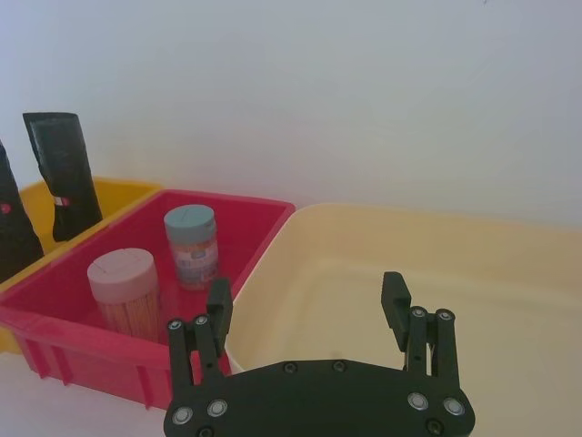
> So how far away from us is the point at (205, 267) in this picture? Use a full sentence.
The z-distance from the camera to the point at (205, 267) is 0.366 m.
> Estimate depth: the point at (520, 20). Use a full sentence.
Relative to the camera, the point at (520, 20) sits at a depth of 0.314 m.
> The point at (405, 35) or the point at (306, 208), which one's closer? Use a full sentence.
The point at (306, 208) and the point at (405, 35) differ in depth, and the closer of them is the point at (405, 35).
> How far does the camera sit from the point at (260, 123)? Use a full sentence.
From the viewpoint of this photo, the point at (260, 123) is 0.428 m away.
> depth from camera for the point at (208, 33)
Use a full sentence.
The depth of the point at (208, 33) is 0.395 m.
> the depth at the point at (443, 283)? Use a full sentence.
The camera sees the point at (443, 283) at a depth of 0.391 m.
